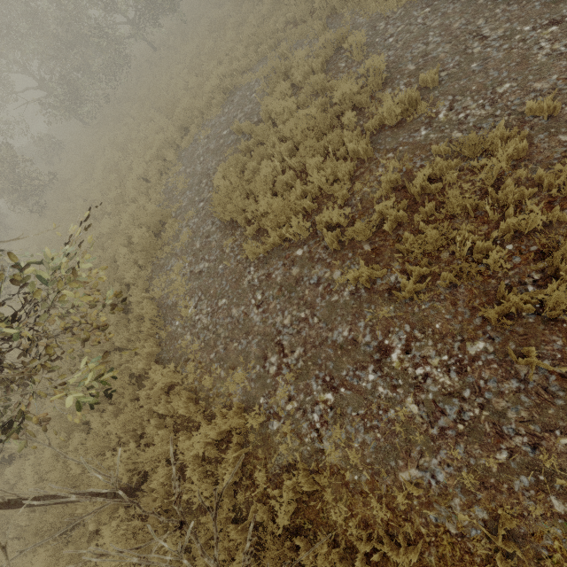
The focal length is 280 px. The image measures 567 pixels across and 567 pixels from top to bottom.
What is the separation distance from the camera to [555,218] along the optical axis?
3.82 meters

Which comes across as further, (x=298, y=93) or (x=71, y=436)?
(x=298, y=93)

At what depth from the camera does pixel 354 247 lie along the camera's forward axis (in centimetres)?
548

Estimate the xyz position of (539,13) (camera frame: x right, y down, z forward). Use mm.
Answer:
(5068, -5349, 5621)

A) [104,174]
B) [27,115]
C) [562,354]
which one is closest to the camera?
[562,354]

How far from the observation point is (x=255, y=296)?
6.25 m

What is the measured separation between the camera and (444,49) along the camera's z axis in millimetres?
6551

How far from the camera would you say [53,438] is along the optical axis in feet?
22.3

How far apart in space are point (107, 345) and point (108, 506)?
4.06 m

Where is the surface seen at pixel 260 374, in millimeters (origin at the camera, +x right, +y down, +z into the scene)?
(-426, 1712, 5344)

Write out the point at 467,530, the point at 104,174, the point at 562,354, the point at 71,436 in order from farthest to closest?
the point at 104,174, the point at 71,436, the point at 562,354, the point at 467,530

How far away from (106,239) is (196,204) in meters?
4.70

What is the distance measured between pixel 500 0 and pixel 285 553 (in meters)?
11.2

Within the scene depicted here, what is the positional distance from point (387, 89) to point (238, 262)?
559 centimetres

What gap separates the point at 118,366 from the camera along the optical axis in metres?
7.43

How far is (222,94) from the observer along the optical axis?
11445 millimetres

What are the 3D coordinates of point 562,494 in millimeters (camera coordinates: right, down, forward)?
(2866, 2173, 2916)

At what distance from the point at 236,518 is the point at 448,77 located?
935cm

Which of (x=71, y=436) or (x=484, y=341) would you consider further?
(x=71, y=436)

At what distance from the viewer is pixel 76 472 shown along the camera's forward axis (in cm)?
639

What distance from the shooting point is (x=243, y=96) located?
437 inches

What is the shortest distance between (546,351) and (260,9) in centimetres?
1691
